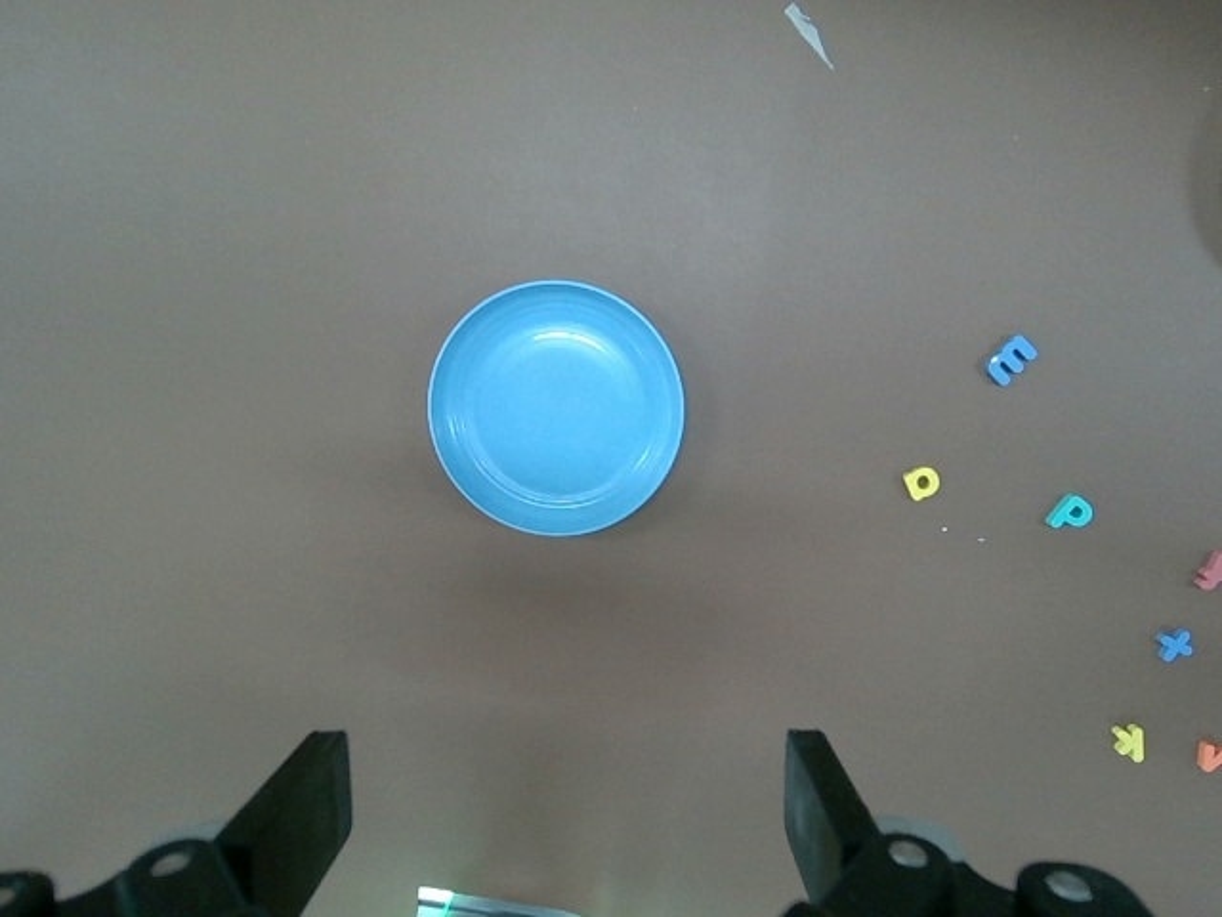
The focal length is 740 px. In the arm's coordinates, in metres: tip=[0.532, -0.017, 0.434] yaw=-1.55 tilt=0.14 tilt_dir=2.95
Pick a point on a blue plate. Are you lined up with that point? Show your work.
Blue plate: pixel (554, 390)
Spot straight below the gripper: (620, 422)
Error right in the picture ≈ -0.051 m
Error up in the picture ≈ 0.026 m
Picture right, in the arm's axes = (cos(yaw), sin(yaw)) = (cos(-1.55), sin(-1.55)) = (0.021, -1.000)
Picture up, in the arm's axes = (-sin(yaw), cos(yaw)) = (1.000, 0.021)
Move = error right × picture right + error up × picture up = -0.051 × (0.021, -1.000) + 0.026 × (1.000, 0.021) = (0.025, 0.052) m
Target = tip + move = (0.532, -0.017) + (0.025, 0.052) = (0.557, 0.035) m
Length of the move = √(0.025² + 0.052²) = 0.058 m
Lined up (within 0.02 m)? 0.058 ≥ 0.02, so no
